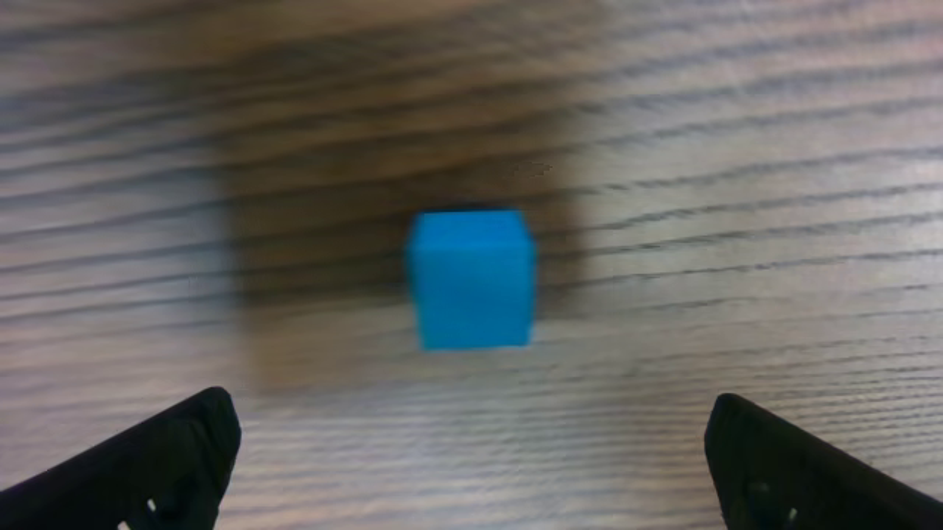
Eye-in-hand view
* **width of the blue cube:** 1.1 inches
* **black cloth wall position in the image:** Not visible
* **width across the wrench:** Not in view
